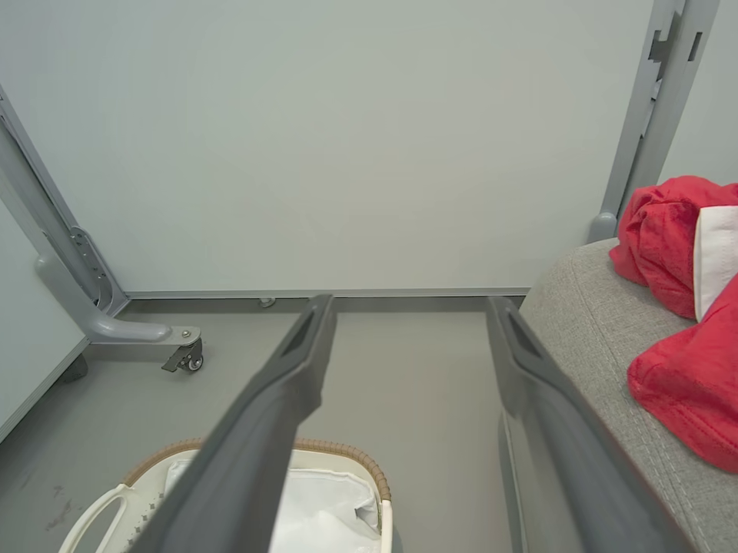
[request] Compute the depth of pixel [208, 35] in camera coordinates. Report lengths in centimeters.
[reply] It's about 53.7 centimeters away.
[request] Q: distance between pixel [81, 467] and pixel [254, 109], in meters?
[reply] approx 0.632 meters
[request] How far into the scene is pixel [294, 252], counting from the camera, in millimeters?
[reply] Its depth is about 741 millimeters.
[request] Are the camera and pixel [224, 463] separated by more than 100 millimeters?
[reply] No
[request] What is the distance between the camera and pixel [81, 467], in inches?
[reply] It's roughly 24.3 inches from the lens.
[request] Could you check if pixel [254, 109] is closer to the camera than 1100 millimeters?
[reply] Yes
